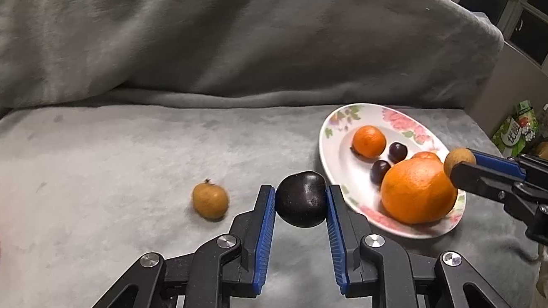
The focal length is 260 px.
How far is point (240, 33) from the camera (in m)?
0.252
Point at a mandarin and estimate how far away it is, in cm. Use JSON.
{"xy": [369, 141], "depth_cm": 26.0}
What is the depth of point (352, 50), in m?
0.301
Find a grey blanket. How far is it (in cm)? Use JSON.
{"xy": [118, 166], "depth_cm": 18.4}
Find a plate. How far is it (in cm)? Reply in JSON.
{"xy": [338, 158], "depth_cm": 24.9}
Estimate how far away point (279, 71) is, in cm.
29.3
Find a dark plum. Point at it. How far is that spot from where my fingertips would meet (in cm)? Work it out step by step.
Where the fingertips would meet: at (300, 193), depth ≈ 13.1 cm
Dark plum: at (301, 199), depth ≈ 11.0 cm
Forward = object depth - fingertip depth = 11.0 - 13.1 = -2.1 cm
Right of the fingertips ≈ 0.1 cm
Down from the fingertips ≈ -0.3 cm
Straight-line distance = √(forward² + right² + down²) = √((-2.1)² + 0.1² + (-0.3)²) = 2.1 cm
